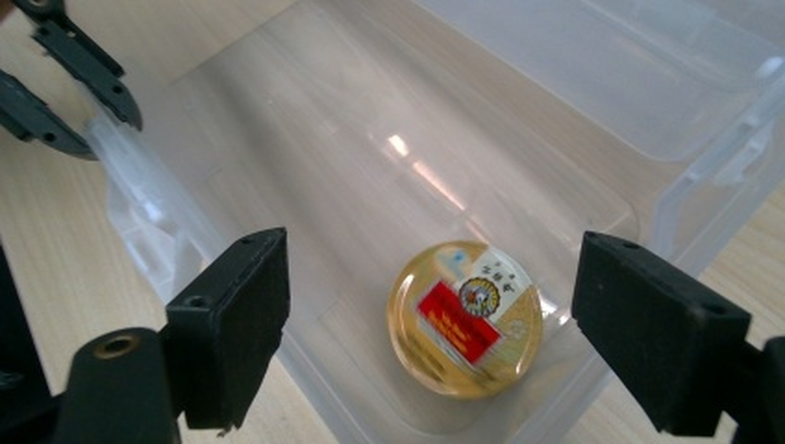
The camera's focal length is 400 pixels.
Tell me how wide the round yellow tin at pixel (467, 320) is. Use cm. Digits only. 7.0
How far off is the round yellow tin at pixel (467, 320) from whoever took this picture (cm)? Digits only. 18.0
